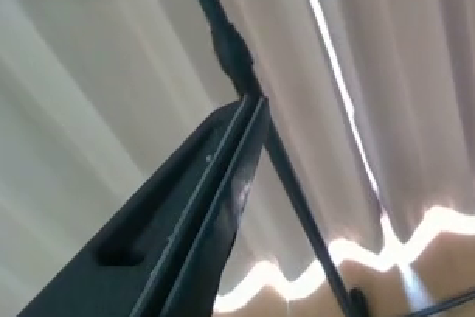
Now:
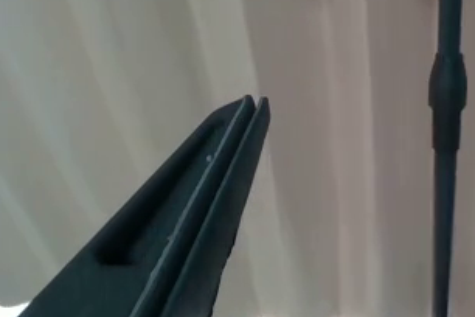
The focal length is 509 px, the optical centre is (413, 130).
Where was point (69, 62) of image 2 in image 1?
out of view
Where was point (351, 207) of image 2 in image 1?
hidden
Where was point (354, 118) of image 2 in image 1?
[187, 88]
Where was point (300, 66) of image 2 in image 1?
[114, 56]
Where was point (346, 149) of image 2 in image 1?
[192, 117]
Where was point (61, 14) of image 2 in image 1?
out of view
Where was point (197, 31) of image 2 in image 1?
out of view
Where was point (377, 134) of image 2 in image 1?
[215, 95]
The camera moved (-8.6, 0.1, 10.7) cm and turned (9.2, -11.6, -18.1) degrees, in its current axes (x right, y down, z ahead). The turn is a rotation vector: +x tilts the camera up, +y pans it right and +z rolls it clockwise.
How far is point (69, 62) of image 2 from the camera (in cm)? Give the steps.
Match in image 1: out of view, so can't triangulate
Estimated depth ~ 75.2 cm
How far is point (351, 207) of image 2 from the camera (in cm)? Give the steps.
Match in image 1: hidden, so can't triangulate
Estimated depth ~ 83.8 cm
